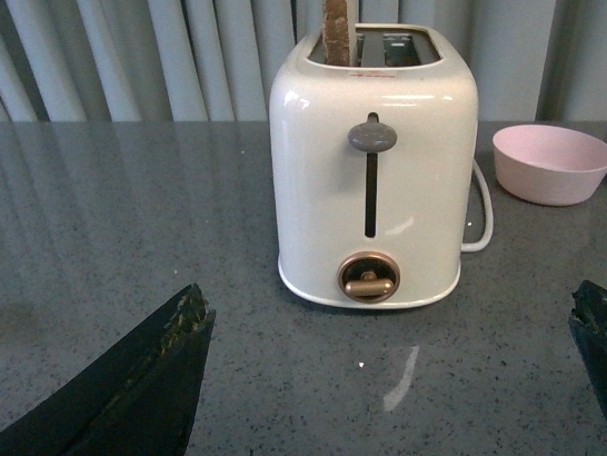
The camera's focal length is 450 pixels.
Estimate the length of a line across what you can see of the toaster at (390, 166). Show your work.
Real size ≈ 11.8 cm
Edge pixels: (272, 166), (471, 166)
Size in pixels = 471 - 272 = 199 px
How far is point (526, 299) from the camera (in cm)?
31.9
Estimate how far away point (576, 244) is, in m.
0.377
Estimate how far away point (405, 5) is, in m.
0.555
